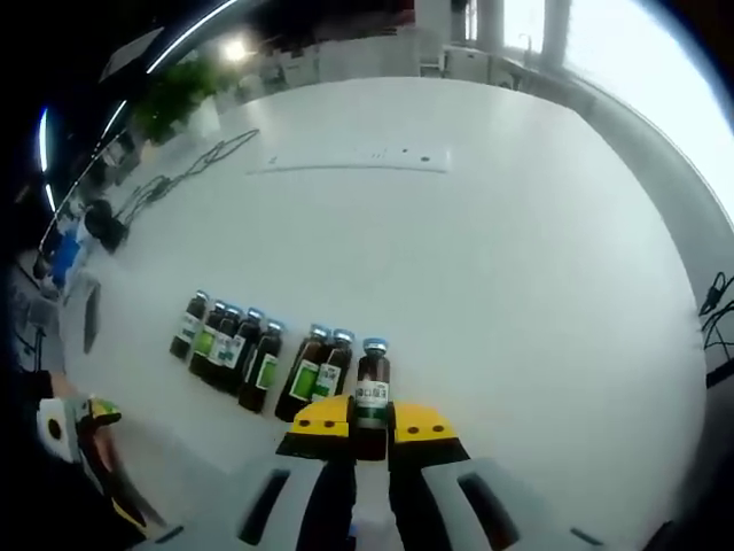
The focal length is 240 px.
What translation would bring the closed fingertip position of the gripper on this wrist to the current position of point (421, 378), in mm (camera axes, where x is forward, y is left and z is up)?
(18, -15, -6)

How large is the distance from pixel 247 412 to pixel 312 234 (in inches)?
6.52

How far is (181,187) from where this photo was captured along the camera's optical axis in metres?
0.35

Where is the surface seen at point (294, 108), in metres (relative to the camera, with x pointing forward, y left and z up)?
(0.479, 0.223, 0.449)

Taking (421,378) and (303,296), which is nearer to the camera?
(421,378)

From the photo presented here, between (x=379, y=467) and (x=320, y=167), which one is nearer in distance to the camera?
(x=379, y=467)

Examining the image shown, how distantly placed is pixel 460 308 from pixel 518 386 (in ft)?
0.23

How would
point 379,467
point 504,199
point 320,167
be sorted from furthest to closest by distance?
point 320,167 > point 504,199 > point 379,467

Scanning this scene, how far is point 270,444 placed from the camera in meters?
0.13

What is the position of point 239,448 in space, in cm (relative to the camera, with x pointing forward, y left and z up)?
(12.4, 10.4, -12.2)

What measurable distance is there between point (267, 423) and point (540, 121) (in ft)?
2.18

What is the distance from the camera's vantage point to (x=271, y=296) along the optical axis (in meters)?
0.19

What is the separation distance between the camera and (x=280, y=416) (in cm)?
12.8

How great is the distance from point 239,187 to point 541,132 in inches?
21.17

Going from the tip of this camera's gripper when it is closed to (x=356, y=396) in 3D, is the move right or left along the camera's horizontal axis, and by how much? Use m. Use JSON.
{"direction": "left", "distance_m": 0.023}

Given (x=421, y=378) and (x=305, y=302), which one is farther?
(x=305, y=302)

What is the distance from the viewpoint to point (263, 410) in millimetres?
141

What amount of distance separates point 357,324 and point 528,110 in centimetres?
61.8

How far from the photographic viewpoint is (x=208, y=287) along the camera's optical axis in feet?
0.67

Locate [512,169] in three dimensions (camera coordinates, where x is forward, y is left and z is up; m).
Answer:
(0.253, -0.168, 0.144)

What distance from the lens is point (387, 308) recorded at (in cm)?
17.4

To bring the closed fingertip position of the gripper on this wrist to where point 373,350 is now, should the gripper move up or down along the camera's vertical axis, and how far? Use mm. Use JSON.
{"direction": "up", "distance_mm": 21}

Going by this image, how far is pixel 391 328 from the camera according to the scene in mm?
166

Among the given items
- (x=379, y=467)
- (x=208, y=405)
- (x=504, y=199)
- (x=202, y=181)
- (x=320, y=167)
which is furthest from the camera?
(x=202, y=181)

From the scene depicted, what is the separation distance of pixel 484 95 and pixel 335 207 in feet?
1.79

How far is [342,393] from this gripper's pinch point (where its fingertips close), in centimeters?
4.4

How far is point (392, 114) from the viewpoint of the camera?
36.7 cm
